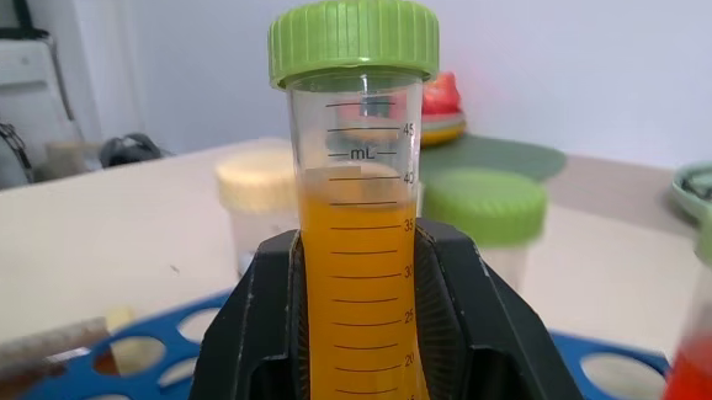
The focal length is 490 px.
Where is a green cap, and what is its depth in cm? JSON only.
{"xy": [346, 31], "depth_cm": 7.9}
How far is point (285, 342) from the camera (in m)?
0.067
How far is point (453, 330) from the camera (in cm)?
6.8
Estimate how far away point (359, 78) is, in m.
0.084
